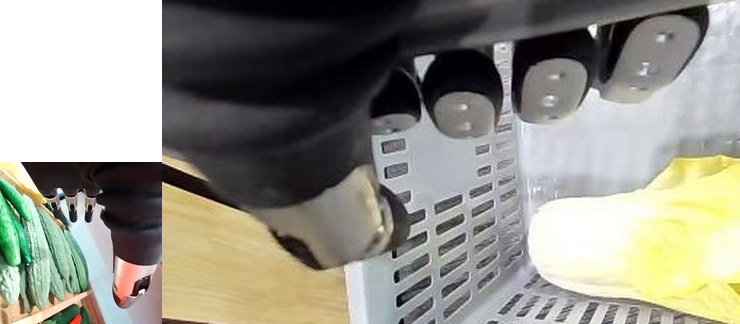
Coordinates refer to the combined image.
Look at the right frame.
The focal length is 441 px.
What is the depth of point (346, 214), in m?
0.087
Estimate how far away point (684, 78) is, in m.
0.317
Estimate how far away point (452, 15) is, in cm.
6.6
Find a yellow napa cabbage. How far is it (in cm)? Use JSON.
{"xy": [682, 229], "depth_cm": 28.1}
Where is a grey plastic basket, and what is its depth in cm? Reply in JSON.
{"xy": [446, 236], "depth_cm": 29.4}
